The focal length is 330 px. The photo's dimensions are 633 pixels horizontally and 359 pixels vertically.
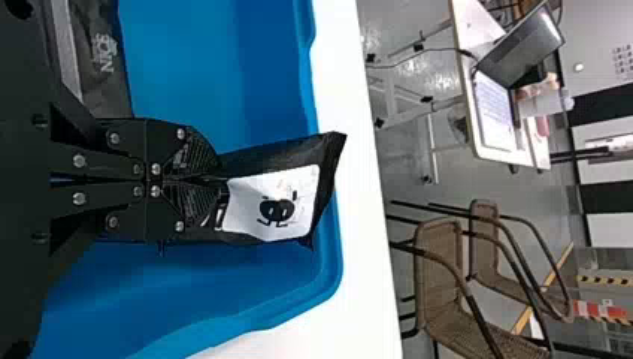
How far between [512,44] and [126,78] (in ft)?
3.534

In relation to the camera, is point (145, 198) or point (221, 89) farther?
point (221, 89)

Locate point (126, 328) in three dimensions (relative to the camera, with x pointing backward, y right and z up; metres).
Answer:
(-0.170, -0.103, -0.079)

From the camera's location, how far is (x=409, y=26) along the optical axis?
7.915 ft

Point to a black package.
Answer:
(284, 156)

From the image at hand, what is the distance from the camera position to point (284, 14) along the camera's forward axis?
0.263 m

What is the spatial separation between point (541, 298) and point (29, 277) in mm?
1630

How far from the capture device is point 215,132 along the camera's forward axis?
0.266 m

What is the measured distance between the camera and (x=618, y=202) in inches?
298.46

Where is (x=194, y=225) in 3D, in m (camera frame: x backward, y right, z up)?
(-0.169, -0.066, -0.025)

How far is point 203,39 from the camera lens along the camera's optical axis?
0.883 feet

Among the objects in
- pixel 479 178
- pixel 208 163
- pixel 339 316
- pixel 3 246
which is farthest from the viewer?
pixel 479 178

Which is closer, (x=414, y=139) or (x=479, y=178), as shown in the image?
(x=414, y=139)

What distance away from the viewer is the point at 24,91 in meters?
0.082

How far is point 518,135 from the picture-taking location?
1.272m

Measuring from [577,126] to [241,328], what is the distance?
10390mm

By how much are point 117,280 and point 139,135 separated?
119mm

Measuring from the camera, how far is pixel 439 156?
8.116 ft
